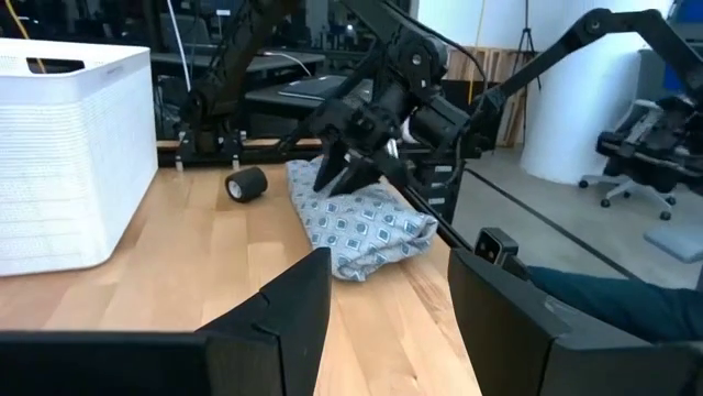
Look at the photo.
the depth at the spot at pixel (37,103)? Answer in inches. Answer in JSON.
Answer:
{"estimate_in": 12.4}
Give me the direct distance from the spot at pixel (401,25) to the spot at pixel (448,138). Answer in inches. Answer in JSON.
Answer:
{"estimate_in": 6.9}
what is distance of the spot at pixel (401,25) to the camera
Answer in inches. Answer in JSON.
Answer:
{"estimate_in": 20.0}
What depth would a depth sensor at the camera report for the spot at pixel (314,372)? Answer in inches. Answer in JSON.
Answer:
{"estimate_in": 3.4}
